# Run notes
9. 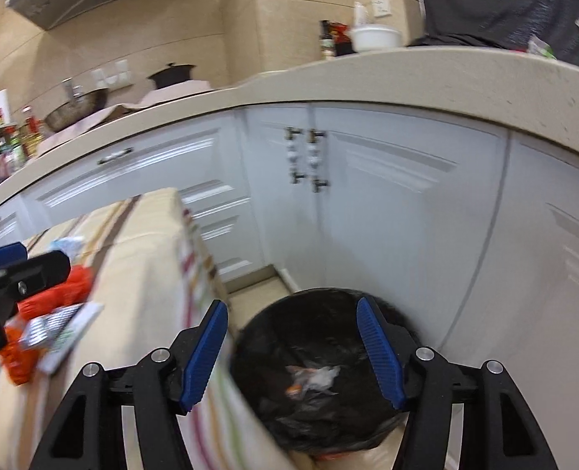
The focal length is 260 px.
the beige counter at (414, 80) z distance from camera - 0.185 meters
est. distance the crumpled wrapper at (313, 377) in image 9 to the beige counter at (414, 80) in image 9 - 0.423 meters
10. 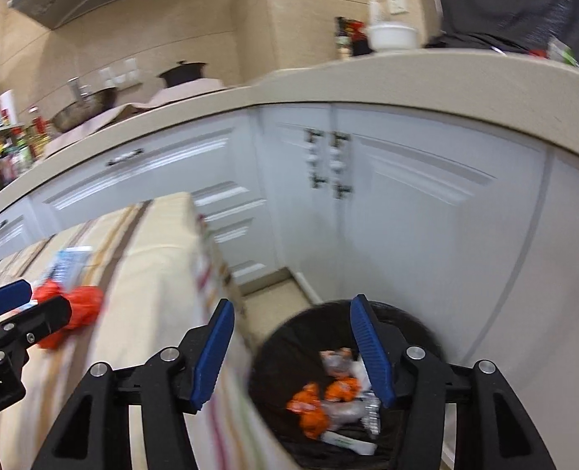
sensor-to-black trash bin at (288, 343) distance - 0.367 meters
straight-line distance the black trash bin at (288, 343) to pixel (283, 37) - 0.877 meters
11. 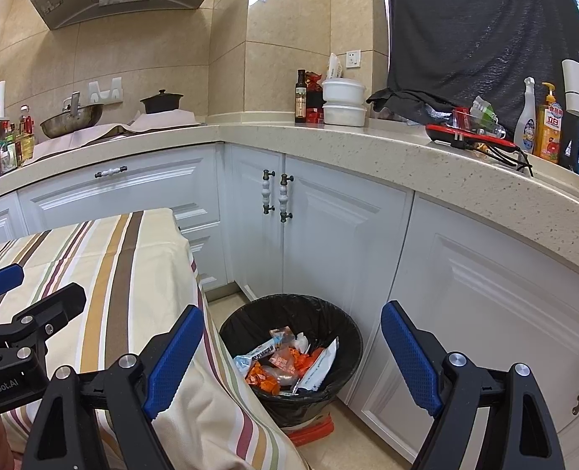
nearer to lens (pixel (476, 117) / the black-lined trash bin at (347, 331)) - The black-lined trash bin at (347, 331)
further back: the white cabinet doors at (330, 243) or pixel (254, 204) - Pixel (254, 204)
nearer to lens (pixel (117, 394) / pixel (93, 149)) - Pixel (117, 394)
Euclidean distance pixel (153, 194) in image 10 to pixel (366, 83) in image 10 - 0.654 meters
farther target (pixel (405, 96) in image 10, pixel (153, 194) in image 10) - Pixel (153, 194) in image 10
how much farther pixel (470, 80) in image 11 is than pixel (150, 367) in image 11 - 0.529 meters
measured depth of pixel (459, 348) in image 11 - 0.300 meters
